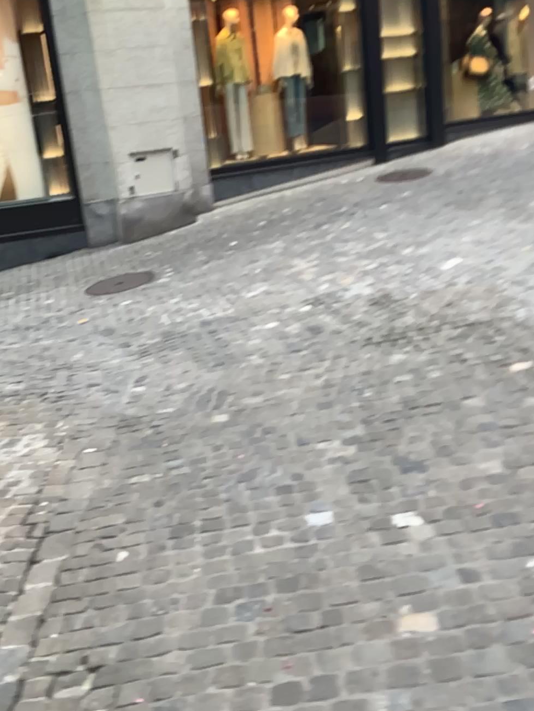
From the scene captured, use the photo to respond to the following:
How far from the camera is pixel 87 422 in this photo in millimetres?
4710

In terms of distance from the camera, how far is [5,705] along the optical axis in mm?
2528

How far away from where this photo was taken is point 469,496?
3147 millimetres

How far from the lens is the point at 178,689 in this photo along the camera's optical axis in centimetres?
245

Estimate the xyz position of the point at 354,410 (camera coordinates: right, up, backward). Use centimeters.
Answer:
(42, -26, -416)

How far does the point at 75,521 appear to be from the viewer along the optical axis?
11.8 ft

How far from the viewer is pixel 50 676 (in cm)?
262

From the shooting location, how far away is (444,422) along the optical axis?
382cm

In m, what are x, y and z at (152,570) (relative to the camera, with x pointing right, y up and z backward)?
(-0.40, -0.75, -3.10)

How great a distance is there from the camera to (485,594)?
2566 mm

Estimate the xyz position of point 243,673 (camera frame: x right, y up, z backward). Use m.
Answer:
(-0.06, -0.87, -2.45)

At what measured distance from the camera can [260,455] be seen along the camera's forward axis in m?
3.88

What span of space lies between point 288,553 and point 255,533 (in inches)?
8.8
